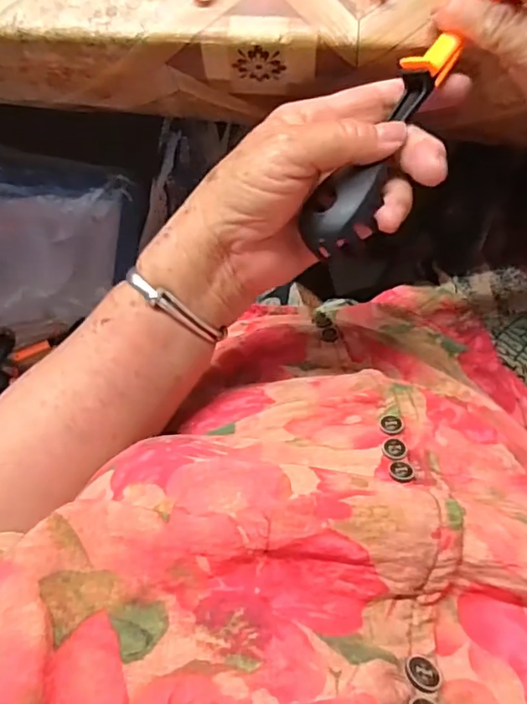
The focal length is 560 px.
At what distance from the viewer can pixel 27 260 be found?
2.360ft

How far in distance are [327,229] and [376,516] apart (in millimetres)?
129

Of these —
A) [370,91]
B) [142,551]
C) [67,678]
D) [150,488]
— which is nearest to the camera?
[67,678]

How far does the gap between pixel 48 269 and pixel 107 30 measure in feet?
1.568

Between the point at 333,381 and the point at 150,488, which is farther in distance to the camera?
the point at 333,381

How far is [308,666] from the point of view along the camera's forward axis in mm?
185

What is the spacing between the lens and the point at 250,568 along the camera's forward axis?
0.203 meters

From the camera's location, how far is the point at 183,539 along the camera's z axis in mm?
197

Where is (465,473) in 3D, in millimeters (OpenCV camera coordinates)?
(96, 57, 277)

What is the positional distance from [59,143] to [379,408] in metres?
1.086

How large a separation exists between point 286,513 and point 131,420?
0.368ft

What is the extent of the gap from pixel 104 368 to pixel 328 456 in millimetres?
118

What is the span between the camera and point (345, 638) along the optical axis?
196 mm

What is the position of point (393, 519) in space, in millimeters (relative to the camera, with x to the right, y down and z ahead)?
(44, 57, 199)

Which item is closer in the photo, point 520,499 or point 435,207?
point 520,499

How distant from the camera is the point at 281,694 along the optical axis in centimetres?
17.7

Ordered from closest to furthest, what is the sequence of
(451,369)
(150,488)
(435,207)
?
(150,488), (451,369), (435,207)

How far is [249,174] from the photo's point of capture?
0.820 ft

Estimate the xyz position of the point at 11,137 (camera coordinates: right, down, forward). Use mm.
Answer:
(-513, -437, 1090)

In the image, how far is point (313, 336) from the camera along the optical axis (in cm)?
37.6

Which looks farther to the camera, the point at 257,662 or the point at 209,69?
the point at 209,69

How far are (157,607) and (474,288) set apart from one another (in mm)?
336

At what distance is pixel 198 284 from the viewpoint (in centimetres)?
27.4
